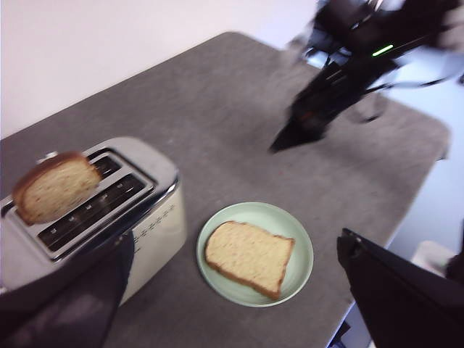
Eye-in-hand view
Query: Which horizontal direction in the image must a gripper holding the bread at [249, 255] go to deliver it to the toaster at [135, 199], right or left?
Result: left
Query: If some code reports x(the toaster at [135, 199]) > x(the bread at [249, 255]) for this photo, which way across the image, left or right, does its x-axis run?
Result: left
